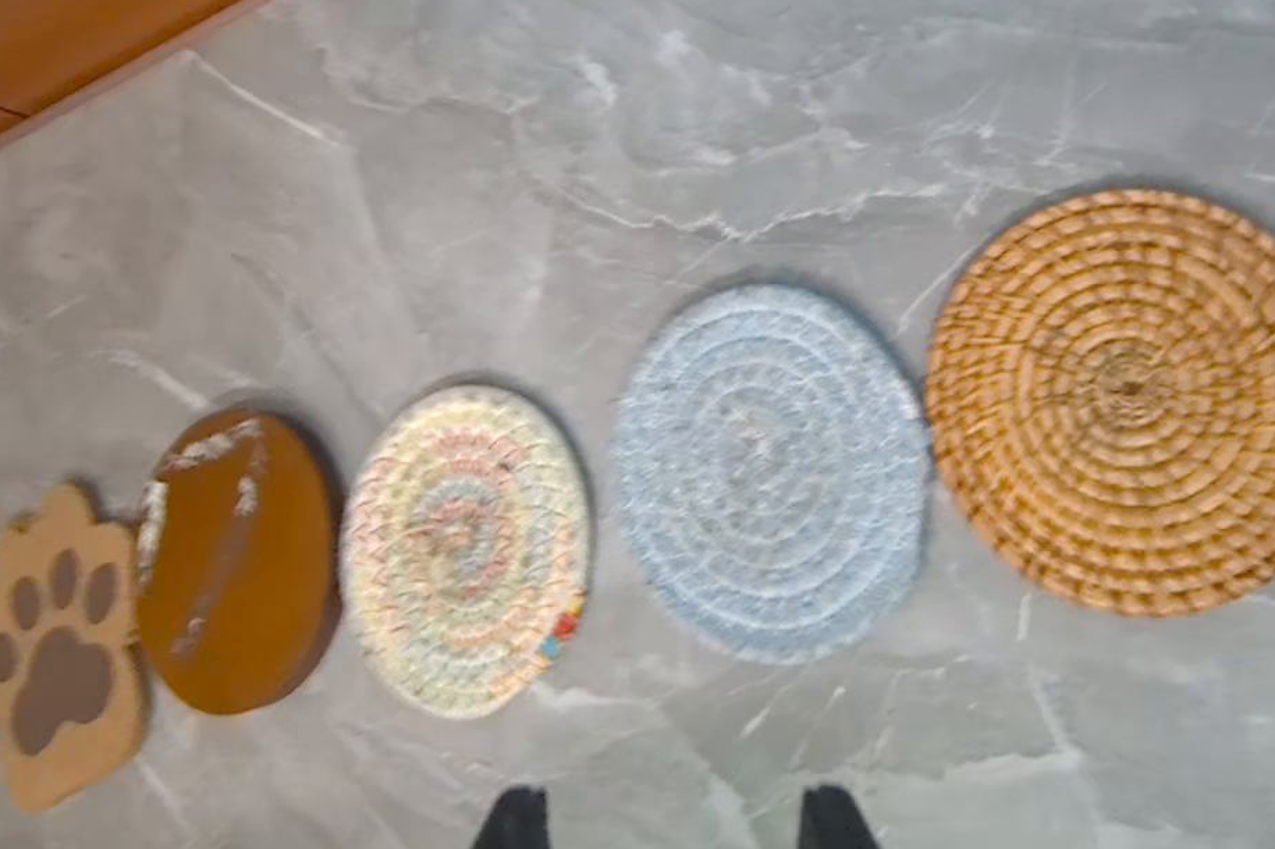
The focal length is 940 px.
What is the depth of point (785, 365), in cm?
29.3
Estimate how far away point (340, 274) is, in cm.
38.3
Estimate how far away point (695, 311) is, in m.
0.307
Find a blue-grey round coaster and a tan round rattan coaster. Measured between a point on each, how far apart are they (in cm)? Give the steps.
Blue-grey round coaster: at (771, 458), depth ≈ 29.0 cm
Tan round rattan coaster: at (1143, 372), depth ≈ 25.3 cm
Gap in the image plane ≈ 10.1 cm
Depth gap = 29.0 − 25.3 = 3.7 cm
Total distance = √(gap in the image plane² + depth gap²) = √(10.1² + 3.7²) = 10.8 cm
